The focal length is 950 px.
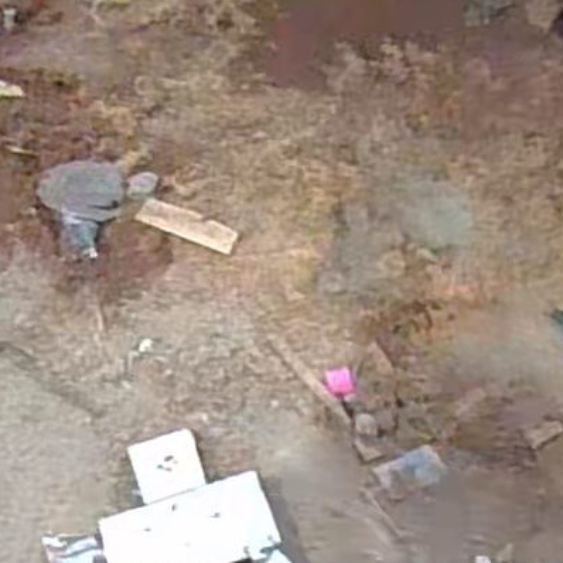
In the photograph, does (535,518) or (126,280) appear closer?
(535,518)

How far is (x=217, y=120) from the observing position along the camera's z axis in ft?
3.174

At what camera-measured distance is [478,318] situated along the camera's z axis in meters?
0.841

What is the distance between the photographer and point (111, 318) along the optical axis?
0.810 m

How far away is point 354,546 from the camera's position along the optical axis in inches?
28.78

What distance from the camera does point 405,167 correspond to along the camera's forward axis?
3.139 feet

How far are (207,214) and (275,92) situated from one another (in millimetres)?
187

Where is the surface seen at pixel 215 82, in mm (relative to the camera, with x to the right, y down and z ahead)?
(-70, -210, 1007)

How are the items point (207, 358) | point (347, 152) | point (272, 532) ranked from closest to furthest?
point (272, 532) < point (207, 358) < point (347, 152)

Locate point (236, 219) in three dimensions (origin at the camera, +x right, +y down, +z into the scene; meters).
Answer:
(-0.042, -0.058, 0.893)

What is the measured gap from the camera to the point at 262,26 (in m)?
1.076

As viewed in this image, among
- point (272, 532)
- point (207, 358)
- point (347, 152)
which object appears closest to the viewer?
point (272, 532)

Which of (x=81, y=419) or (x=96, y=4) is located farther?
(x=96, y=4)

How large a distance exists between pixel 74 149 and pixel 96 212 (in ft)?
0.267

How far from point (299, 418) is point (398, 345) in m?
0.110

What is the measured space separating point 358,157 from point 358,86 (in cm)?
10.8

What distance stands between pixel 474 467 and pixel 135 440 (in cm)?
27.2

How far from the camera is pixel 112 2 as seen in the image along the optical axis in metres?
1.062

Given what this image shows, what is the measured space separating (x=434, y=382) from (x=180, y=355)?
0.215 m

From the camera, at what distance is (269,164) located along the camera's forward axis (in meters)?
0.936

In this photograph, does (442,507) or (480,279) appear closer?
(442,507)

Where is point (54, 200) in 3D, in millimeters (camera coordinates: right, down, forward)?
(-212, -76, 876)

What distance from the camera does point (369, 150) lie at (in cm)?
97.0
